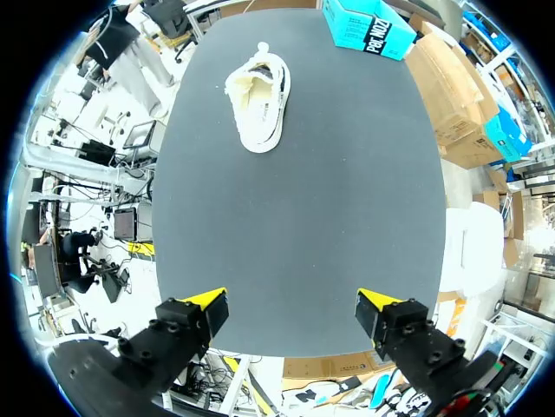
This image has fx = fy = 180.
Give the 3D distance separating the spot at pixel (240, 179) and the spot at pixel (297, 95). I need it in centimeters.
22.4 cm
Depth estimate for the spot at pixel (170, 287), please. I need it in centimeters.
33.3 cm
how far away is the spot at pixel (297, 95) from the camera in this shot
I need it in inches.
13.0 in
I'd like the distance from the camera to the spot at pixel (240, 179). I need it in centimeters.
33.0 cm
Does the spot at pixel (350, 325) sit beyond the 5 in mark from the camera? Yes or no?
Yes
